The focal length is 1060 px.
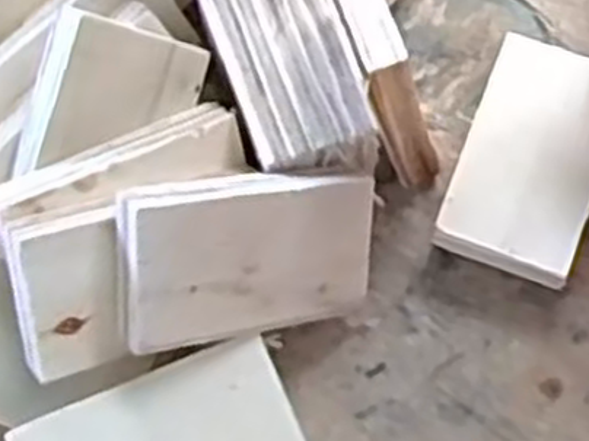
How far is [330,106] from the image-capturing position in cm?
29.9

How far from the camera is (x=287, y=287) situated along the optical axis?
0.964ft

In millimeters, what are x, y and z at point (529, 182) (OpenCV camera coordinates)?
(69, -11, 311)

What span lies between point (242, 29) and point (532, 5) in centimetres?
10.6

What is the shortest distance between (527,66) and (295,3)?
0.244ft

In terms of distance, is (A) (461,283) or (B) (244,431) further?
(A) (461,283)

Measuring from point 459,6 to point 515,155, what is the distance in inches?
2.69

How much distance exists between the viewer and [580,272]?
0.32 meters

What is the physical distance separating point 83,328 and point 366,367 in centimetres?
8.4

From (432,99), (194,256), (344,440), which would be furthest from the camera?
(432,99)

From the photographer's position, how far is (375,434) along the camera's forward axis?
0.30 metres

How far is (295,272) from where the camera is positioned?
0.29 m

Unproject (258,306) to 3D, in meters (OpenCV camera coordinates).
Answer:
(-0.010, 0.023, 0.289)

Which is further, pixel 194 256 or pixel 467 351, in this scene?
pixel 467 351

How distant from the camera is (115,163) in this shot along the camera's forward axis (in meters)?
0.29

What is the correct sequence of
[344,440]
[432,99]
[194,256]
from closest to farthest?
[194,256]
[344,440]
[432,99]

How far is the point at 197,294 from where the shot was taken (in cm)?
27.9

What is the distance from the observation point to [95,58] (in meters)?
0.29

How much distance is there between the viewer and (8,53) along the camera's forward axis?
31.3 centimetres

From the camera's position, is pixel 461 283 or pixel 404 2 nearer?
pixel 461 283

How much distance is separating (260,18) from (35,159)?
0.07 meters

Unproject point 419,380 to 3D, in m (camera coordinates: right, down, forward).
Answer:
(0.036, 0.047, 0.309)

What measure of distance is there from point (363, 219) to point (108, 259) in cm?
7.1
